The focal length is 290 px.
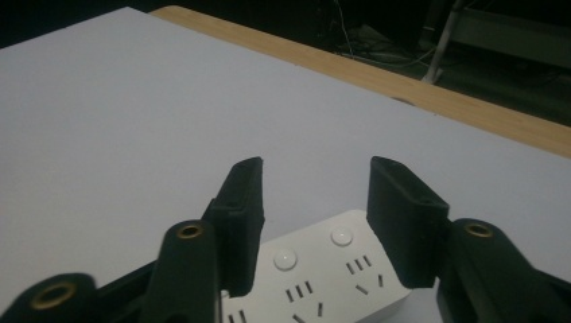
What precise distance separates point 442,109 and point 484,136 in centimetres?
5.8

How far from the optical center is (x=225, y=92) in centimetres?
37.1

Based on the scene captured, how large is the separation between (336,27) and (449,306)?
201.7 centimetres

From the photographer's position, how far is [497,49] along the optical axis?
3.716ft

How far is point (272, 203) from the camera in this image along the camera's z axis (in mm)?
255

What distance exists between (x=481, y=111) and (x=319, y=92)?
0.198m

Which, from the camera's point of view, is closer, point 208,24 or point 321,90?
point 321,90

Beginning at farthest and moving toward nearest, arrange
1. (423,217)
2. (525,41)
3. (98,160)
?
(525,41), (98,160), (423,217)

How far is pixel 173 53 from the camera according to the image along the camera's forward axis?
0.442 meters

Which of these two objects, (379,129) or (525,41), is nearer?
(379,129)

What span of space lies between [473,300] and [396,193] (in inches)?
1.20

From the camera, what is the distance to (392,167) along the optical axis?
90mm

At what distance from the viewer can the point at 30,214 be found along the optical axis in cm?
24.5

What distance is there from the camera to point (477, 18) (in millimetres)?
1132

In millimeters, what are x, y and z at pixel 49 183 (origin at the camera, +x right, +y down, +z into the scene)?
(-217, 21, 268)

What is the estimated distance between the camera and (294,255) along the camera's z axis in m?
0.189

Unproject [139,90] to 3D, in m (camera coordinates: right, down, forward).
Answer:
(-0.187, -0.090, 0.374)

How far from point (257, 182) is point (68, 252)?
0.215 meters

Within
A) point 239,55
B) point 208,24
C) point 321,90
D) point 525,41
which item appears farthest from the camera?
point 525,41

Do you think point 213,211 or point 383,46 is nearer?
point 213,211

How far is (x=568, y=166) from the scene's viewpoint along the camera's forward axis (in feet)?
0.959

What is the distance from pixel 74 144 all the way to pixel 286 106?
231 millimetres

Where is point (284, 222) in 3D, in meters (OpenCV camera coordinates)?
(0.000, 0.051, 0.242)
